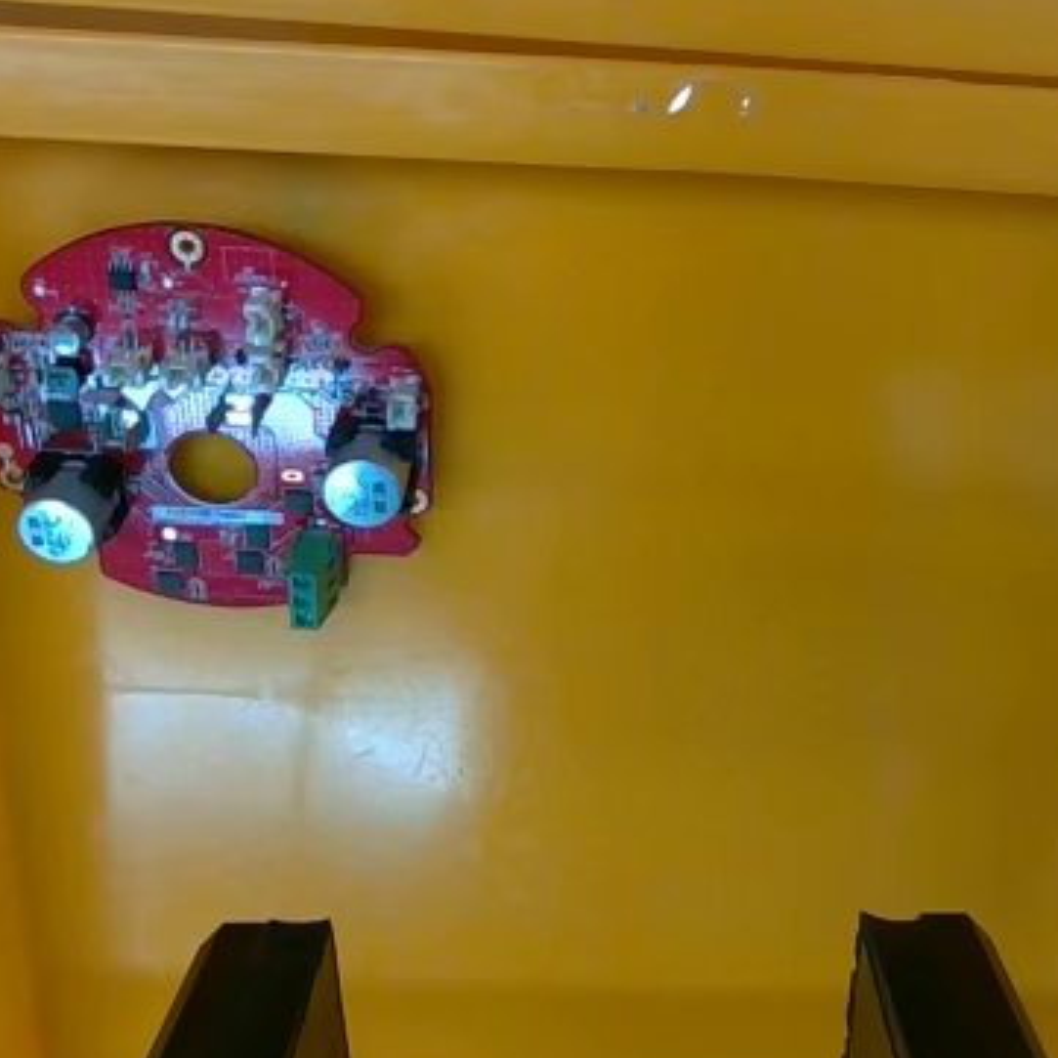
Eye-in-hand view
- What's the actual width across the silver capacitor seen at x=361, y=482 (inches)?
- About 0.7 inches.
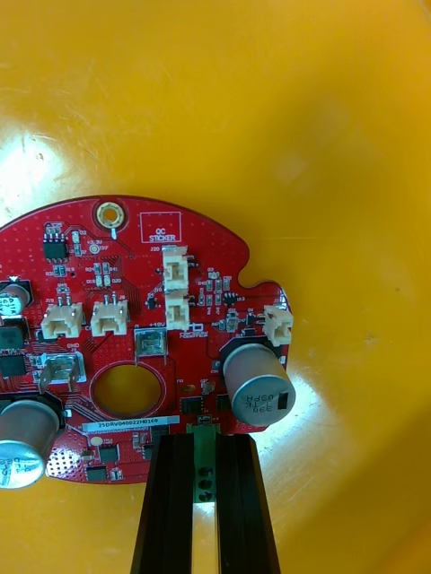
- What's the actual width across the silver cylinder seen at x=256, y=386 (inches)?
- About 0.6 inches.
